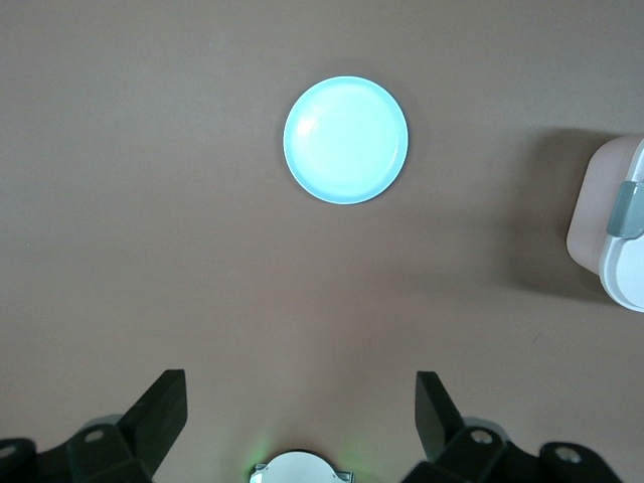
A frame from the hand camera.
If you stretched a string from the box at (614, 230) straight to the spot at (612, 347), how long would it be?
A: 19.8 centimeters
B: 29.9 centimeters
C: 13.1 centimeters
B
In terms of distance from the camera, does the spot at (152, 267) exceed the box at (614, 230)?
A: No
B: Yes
B
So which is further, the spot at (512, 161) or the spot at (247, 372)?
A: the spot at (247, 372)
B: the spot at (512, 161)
A
